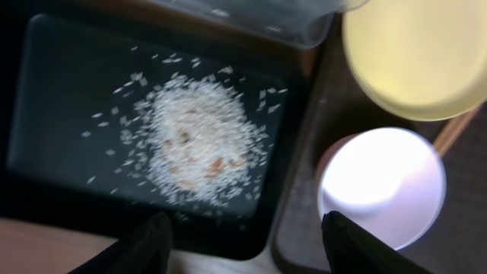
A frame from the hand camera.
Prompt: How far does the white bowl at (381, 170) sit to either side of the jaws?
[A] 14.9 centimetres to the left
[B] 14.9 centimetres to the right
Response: [B] 14.9 centimetres to the right

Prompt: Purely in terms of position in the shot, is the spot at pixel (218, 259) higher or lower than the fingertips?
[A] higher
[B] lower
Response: [B] lower

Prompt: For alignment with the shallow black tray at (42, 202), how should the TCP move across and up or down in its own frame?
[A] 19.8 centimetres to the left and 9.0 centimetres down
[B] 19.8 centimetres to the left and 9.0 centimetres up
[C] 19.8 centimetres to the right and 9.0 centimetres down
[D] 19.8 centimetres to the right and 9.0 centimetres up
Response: [A] 19.8 centimetres to the left and 9.0 centimetres down

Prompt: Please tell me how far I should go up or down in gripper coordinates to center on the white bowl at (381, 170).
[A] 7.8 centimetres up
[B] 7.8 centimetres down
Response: [B] 7.8 centimetres down

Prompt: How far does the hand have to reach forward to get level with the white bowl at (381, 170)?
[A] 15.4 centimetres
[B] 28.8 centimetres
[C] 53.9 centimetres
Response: [A] 15.4 centimetres

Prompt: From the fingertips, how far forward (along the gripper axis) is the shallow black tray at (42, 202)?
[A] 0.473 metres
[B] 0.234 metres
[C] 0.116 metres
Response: [C] 0.116 metres

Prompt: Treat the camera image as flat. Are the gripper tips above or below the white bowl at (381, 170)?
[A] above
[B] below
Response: [B] below

